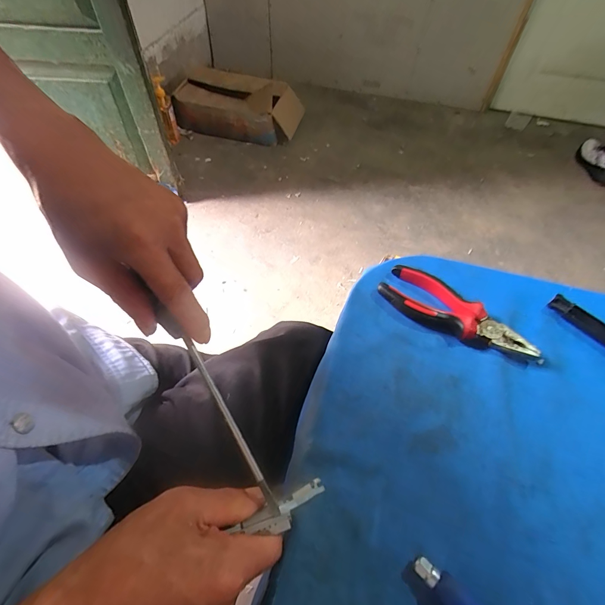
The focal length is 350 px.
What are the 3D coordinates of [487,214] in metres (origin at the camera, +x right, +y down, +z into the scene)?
(0.728, -0.346, 1.371)

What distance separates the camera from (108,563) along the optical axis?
0.642ft

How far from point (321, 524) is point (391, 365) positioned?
14.7cm

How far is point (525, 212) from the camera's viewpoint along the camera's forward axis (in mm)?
1417

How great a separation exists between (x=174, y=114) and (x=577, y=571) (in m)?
1.89

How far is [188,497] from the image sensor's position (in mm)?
231

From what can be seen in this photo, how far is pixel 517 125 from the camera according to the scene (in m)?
1.78

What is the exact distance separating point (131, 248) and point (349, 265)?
1100 millimetres

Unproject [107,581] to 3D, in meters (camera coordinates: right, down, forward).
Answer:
(-0.107, 0.153, 0.191)

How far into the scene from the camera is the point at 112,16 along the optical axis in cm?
91.1

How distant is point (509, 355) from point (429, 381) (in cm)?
8.7

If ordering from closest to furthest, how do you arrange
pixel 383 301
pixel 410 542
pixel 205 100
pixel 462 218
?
pixel 410 542, pixel 383 301, pixel 462 218, pixel 205 100

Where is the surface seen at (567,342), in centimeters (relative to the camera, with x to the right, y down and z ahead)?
(26.8, 4.0, 35.3)

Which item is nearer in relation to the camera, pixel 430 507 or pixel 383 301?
pixel 430 507

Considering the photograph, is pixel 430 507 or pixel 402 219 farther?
pixel 402 219

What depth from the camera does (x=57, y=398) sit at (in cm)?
28.5

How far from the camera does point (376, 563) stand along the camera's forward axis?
24.6 cm

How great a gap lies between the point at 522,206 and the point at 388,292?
4.542 ft

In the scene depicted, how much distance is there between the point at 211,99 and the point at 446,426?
178.3 centimetres

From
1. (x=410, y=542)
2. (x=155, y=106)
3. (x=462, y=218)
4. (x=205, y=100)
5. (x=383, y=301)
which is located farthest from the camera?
(x=205, y=100)

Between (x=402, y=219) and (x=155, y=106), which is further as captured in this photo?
(x=402, y=219)

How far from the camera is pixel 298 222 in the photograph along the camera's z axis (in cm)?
136.1

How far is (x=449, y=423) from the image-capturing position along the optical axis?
304 mm
